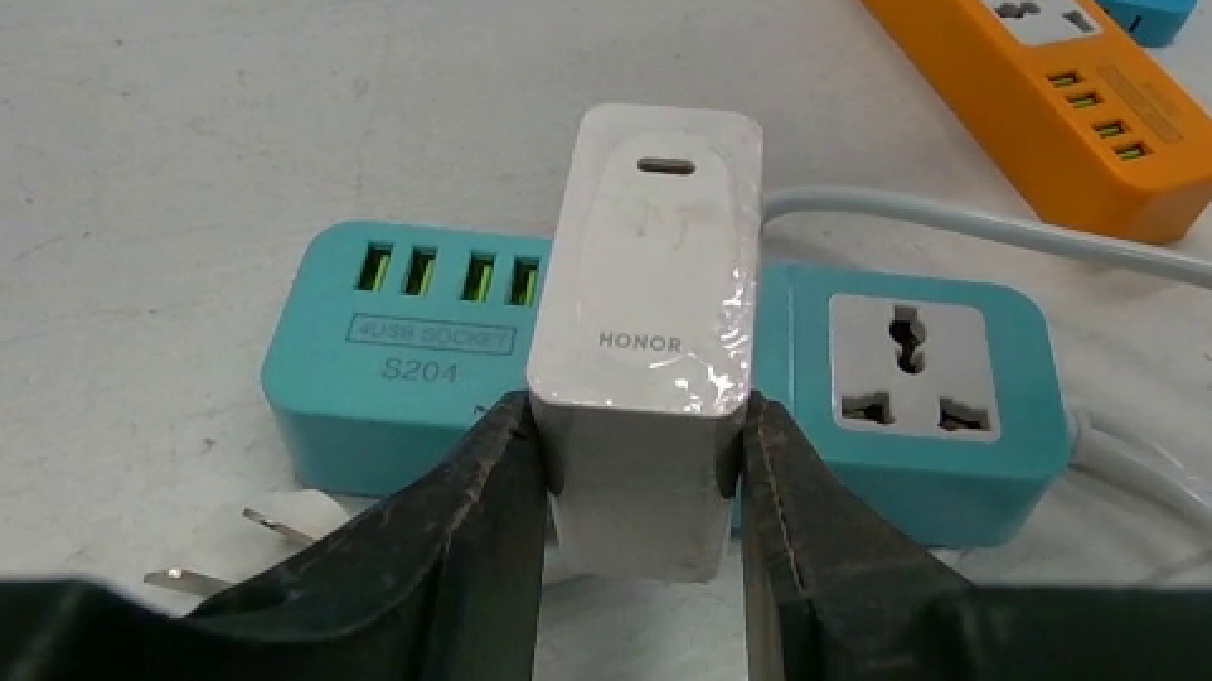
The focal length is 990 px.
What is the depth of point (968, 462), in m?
0.191
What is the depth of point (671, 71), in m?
0.312
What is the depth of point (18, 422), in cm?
21.0
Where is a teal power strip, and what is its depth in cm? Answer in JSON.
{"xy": [905, 364], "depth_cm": 20.8}
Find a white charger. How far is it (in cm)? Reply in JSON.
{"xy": [646, 339], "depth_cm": 12.7}
